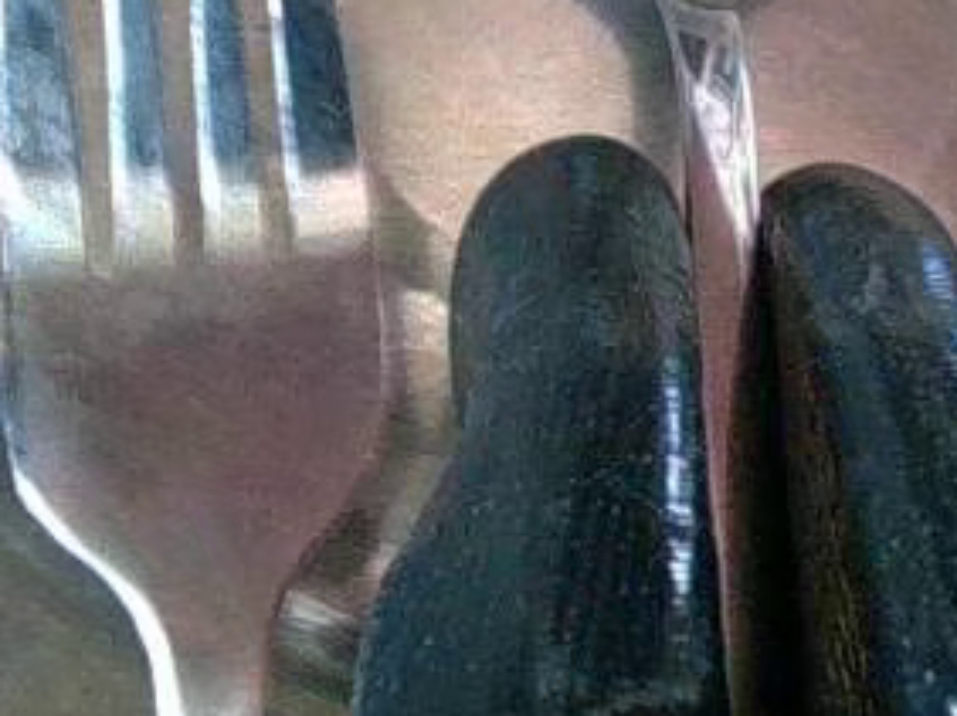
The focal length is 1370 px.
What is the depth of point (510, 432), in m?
0.07
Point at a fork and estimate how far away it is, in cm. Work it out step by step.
Pixel: (191, 303)
Edges: (7, 332), (377, 316)
Apparent span = √((377 - 7)² + (332 - 316)²) = 370 px
Physical span ≈ 2.6 cm
Depth = focal length · physical span / apparent span = 1370 · 2.6 / 370 = 9.6 cm
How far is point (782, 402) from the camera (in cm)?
8.3
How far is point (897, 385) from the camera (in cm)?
7.1
